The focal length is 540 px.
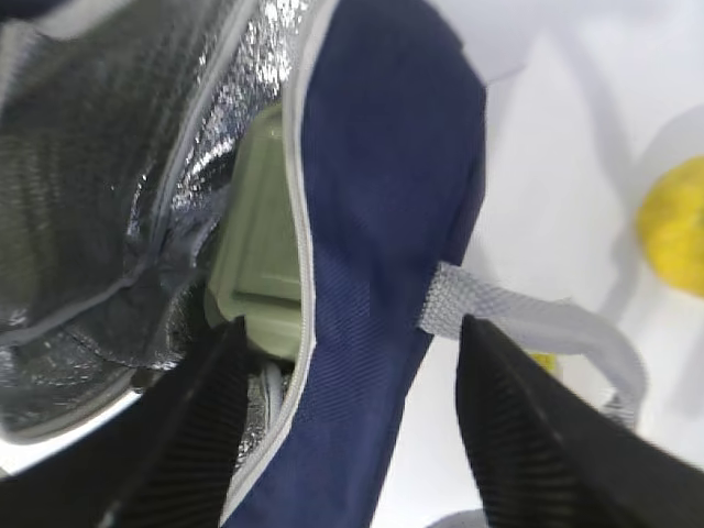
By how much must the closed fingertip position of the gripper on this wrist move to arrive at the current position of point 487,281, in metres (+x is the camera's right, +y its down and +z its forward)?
(0.090, -0.001, 0.238)

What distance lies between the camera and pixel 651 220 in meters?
0.27

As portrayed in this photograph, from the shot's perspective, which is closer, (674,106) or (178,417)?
(178,417)

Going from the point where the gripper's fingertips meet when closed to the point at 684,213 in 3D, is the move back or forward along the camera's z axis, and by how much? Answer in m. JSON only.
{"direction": "forward", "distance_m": 0.140}

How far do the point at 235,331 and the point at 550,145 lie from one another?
0.30 metres

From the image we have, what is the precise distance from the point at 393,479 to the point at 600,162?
24.6cm

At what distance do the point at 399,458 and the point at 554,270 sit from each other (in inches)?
6.27

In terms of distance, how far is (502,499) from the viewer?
3.68 inches

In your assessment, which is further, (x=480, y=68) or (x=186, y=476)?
(x=480, y=68)

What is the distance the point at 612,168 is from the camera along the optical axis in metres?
0.34

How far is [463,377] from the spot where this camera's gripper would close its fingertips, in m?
0.03

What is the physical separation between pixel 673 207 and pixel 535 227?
0.310 feet

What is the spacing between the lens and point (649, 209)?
0.28 metres

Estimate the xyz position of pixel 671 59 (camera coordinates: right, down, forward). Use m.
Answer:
(0.200, -0.116, 0.344)

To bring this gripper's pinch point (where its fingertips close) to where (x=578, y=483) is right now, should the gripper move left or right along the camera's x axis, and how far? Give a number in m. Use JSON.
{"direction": "right", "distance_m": 0.028}

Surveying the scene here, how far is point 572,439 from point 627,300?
291 mm

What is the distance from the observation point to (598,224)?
34.3 centimetres

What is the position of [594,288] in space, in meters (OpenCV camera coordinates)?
(0.149, 0.028, 0.338)

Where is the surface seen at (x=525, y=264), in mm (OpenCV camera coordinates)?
(111, 13, 353)

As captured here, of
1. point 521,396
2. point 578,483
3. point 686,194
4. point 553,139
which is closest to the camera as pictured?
point 578,483

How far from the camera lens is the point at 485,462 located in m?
0.10

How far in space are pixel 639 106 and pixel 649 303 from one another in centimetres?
12.5

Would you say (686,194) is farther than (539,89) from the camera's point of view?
No

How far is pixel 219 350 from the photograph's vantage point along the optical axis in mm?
101

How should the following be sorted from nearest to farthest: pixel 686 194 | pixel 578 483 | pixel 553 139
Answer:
pixel 578 483 < pixel 686 194 < pixel 553 139

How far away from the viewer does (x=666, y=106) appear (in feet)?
1.12

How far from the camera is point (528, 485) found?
80 mm
